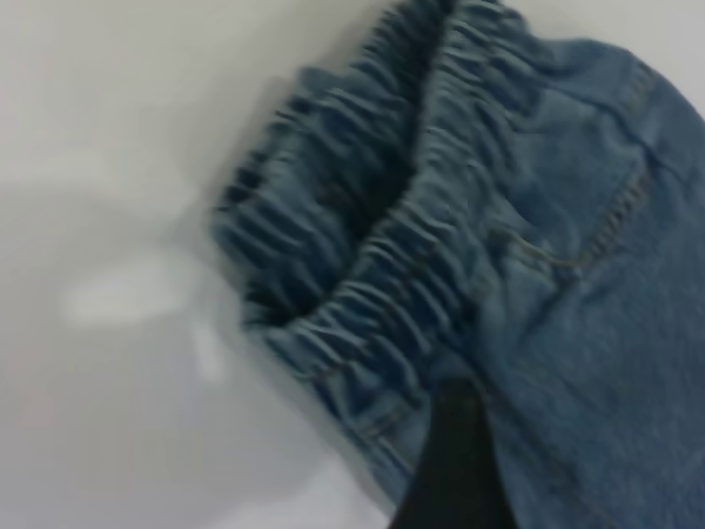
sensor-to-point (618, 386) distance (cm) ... 27.9
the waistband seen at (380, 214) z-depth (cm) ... 24.5
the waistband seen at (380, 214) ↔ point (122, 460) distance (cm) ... 11.3
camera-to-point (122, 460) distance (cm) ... 22.1
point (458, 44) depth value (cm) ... 26.0
